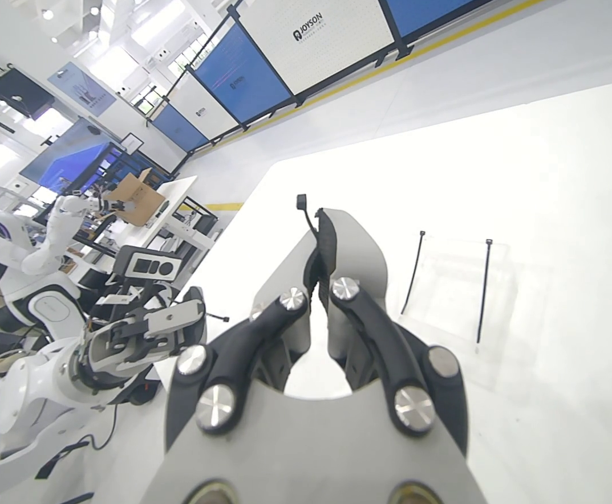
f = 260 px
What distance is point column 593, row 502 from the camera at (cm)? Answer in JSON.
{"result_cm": 14.4}
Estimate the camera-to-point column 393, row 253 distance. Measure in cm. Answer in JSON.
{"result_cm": 33.0}
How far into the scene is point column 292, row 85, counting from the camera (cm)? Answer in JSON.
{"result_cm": 262.4}
